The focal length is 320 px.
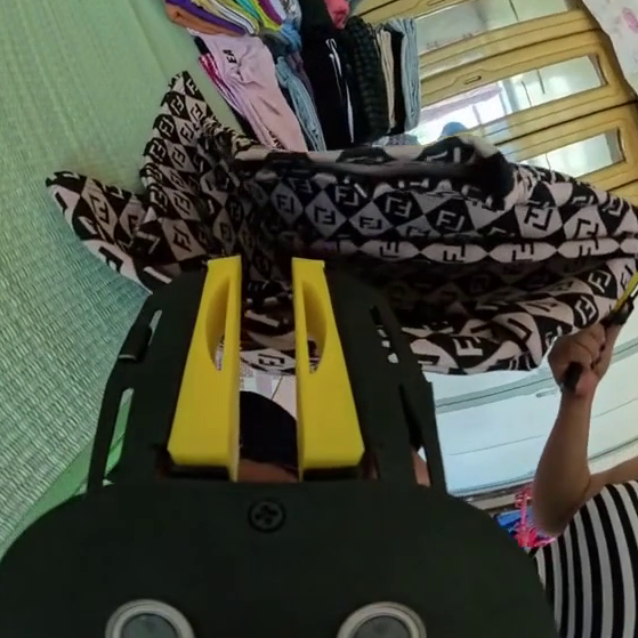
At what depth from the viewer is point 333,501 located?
0.06 m

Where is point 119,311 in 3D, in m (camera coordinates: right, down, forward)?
(-0.178, -0.003, 0.253)

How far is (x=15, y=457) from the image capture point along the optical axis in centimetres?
13.8

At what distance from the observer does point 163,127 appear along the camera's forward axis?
0.35m

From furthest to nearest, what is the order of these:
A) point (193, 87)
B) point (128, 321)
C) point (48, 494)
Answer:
1. point (193, 87)
2. point (128, 321)
3. point (48, 494)

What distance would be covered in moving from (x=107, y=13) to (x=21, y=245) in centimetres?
40.9

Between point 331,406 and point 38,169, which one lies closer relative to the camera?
point 331,406

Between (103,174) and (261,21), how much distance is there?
684mm

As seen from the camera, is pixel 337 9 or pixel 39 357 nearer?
pixel 39 357

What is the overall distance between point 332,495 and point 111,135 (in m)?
0.40

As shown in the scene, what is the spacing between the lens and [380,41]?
86.4 centimetres

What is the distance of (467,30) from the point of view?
1.05m

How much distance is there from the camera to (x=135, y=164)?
0.997 feet

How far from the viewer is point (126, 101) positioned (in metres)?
0.30

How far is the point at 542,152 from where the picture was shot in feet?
4.17

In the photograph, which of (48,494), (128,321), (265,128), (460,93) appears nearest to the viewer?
(48,494)

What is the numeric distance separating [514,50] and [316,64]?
103.4cm

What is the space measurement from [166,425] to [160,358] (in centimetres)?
2.0

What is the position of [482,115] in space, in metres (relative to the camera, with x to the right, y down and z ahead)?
(0.843, -0.941, 1.277)

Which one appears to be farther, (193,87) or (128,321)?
(193,87)

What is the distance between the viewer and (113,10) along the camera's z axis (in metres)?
0.27

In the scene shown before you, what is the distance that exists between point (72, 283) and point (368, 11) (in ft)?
5.40

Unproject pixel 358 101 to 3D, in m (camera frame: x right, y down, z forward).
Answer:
(0.167, -0.752, 0.965)
